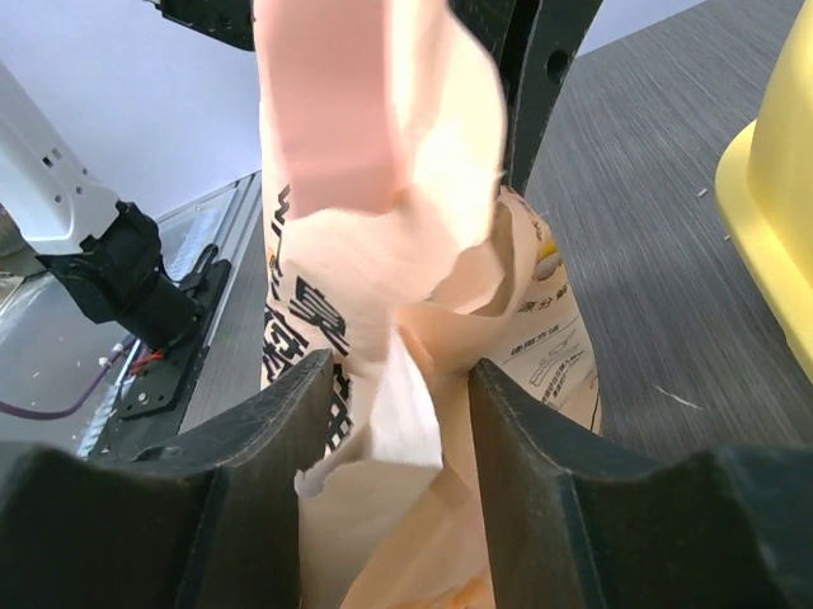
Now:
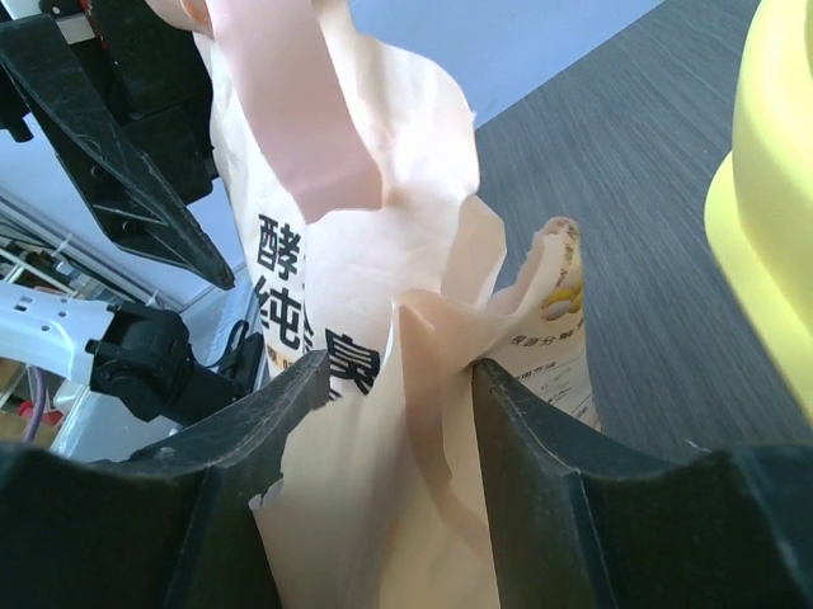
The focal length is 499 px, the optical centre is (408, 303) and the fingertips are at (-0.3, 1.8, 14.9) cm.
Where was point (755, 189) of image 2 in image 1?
[776, 150]
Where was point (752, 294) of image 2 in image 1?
[757, 248]
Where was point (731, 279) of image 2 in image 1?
[737, 234]
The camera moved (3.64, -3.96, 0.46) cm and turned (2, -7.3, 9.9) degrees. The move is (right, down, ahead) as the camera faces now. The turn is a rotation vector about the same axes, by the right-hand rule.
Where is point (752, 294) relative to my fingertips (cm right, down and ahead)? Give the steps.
Match in image 1: (757, 248)
Lens distortion: small
With the camera's turn undone = (757, 248) rotated by (-2, 7.3, -9.9) degrees = (843, 190)
Shift in y = 190 - 294 = -104 px
Pixels from centre = 190 - 303 = -113 px
Depth = (focal length × move down - pixels from centre × move ahead) / shift = (499 × (-3.96) - (-113) × 0.46) / (-104) = (-1976.04 - (-51.98)) / (-104) = -1924.06 / (-104) = 18.5 cm
Right of the camera ≈ 12.9 cm
Down from the camera ≈ -0.3 cm
Offset = (right, down, depth) - fingertips = (12.9, -0.3, 18.5) - (-0.3, 1.8, 14.9) = (13.2, -2.1, 3.6) cm
Is that point where the fingertips would close? no
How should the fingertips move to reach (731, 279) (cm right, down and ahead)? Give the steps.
Match in image 1: (737, 234)
Lens distortion: small
With the camera's turn undone = (737, 234) rotated by (-2, 7.3, -9.9) degrees = (817, 179)
Shift in y = 179 - 279 = -100 px
Pixels from centre = 179 - 303 = -124 px
Depth = (focal length × move down - pixels from centre × move ahead) / shift = (499 × (-3.96) - (-124) × 0.46) / (-100) = (-1976.04 - (-57.04)) / (-100) = -1919 / (-100) = 19.2 cm
Right of the camera ≈ 12.6 cm
Down from the camera ≈ -0.9 cm
Offset = (right, down, depth) - fingertips = (12.6, -0.9, 19.2) - (-0.3, 1.8, 14.9) = (12.9, -2.7, 4.3) cm
Is that point where the fingertips would close? no
